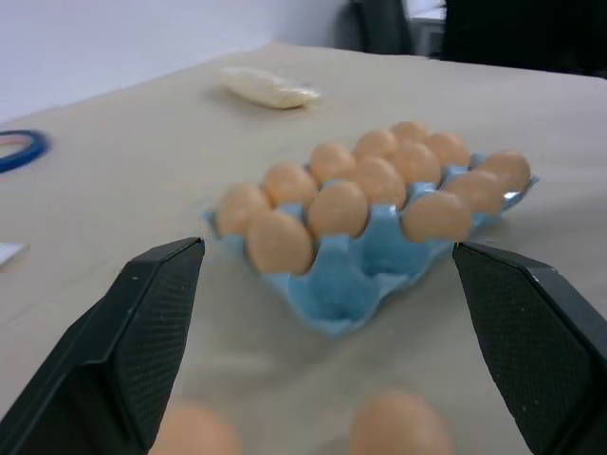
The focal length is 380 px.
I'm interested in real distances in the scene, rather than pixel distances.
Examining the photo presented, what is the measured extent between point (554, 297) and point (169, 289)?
0.074 m

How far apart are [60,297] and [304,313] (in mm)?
172

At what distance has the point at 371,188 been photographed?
0.266 metres

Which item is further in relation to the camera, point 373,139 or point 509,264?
point 373,139

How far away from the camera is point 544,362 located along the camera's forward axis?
6.6cm

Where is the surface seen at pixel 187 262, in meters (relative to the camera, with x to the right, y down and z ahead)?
(-0.028, 0.008, 0.090)

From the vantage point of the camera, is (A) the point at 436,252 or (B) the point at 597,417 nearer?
(B) the point at 597,417

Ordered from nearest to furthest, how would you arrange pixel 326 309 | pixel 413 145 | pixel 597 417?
pixel 597 417 < pixel 326 309 < pixel 413 145

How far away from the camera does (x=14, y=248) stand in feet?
0.958

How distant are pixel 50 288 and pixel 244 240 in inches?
5.66

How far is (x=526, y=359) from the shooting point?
0.233 feet

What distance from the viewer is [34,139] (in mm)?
495

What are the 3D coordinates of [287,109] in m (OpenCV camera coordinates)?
(-0.020, -0.174, 0.546)

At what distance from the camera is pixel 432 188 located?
0.283 m

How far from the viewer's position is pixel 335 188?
9.97 inches

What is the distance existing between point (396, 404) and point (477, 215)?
0.158 m

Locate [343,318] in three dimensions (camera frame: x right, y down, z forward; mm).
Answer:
(23, 50, 207)

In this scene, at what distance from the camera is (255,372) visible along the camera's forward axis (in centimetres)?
19.8

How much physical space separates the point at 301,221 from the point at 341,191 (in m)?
0.034

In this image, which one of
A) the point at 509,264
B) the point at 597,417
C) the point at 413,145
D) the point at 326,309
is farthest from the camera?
the point at 413,145

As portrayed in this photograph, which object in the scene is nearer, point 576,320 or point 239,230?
point 576,320

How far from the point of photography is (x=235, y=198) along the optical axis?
0.262 meters

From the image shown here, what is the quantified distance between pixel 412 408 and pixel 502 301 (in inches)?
3.40
